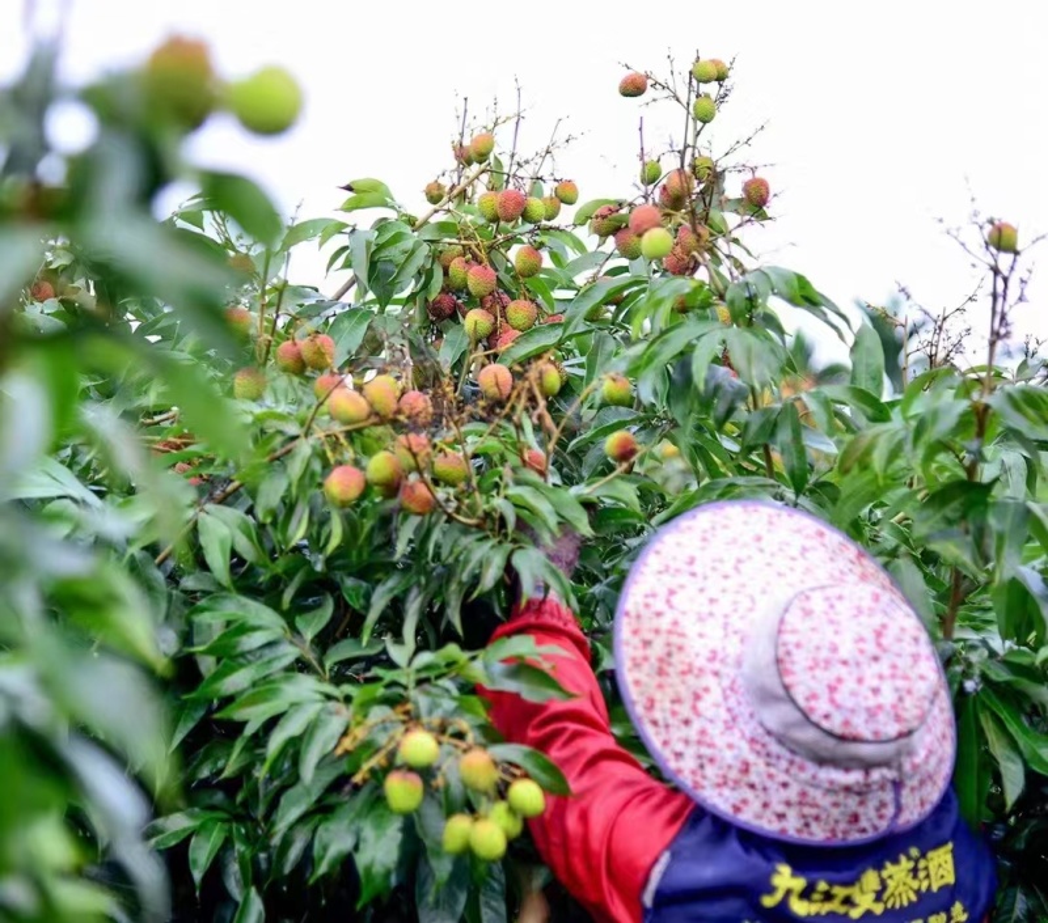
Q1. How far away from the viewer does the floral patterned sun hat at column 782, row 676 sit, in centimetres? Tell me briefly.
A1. Roughly 223 cm.

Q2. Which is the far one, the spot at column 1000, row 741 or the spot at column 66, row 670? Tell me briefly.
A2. Probably the spot at column 1000, row 741.

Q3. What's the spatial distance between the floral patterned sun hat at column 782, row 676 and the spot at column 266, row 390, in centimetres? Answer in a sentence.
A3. I get 85 cm.

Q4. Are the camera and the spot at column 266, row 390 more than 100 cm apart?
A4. yep

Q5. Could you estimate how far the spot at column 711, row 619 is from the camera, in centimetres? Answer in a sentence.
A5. That's 235 cm.

